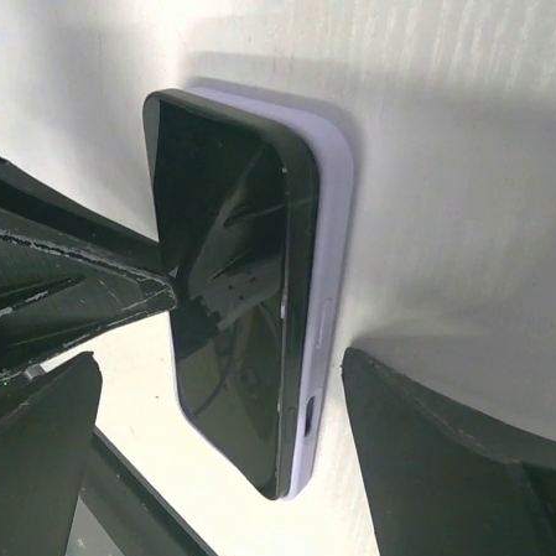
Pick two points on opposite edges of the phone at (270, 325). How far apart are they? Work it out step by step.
True span: about 14.5 cm
Endpoints: (243, 97), (292, 497)
Span in the image = sqrt((292 - 243)^2 + (497 - 97)^2) = 403 px
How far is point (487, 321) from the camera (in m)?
0.11
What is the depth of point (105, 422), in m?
0.37
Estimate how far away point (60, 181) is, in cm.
26.4
